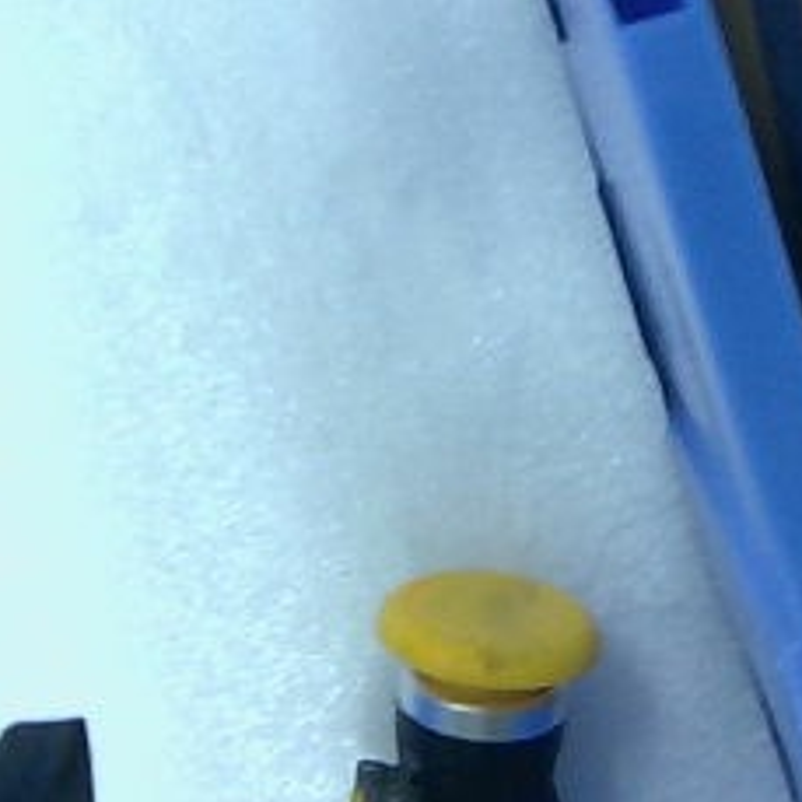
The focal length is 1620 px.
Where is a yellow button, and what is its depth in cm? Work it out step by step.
Location: (492, 635)
Endpoints: (379, 633), (597, 633)
Size in the image = 597 - 379 = 218 px
Physical size: about 3.7 cm
Depth = focal length * physical size / size in the image = 1620 * 3.7 / 218 = 27.5 cm
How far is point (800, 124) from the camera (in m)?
0.322
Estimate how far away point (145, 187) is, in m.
0.297
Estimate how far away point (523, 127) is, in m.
0.294
